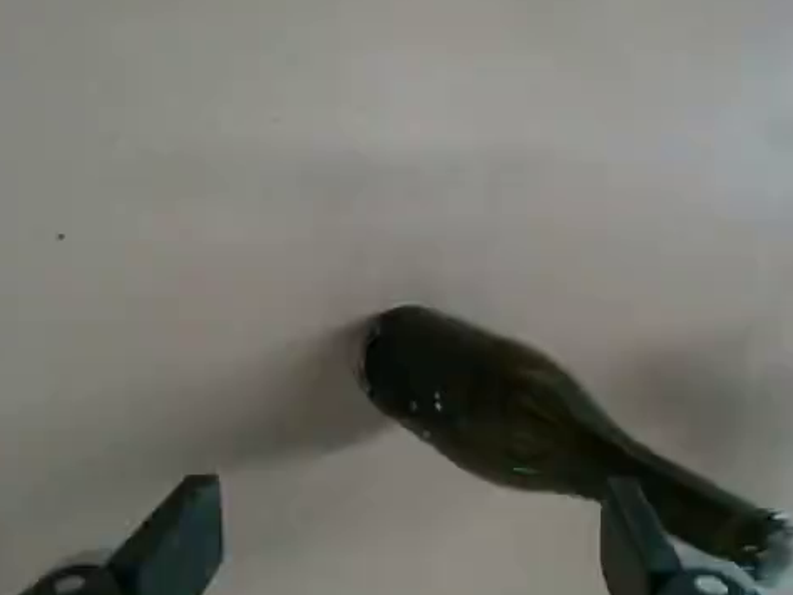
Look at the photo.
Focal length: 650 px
How much left-right adjustment before the fingers are lined up with the dark bottle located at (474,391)? Use inches. Tell me briefly. -> Roughly 0.7 inches to the right for the dark bottle.
Would the dark bottle remain out ahead of the end effector after it moves 5 inches forward? Return a boolean. -> true
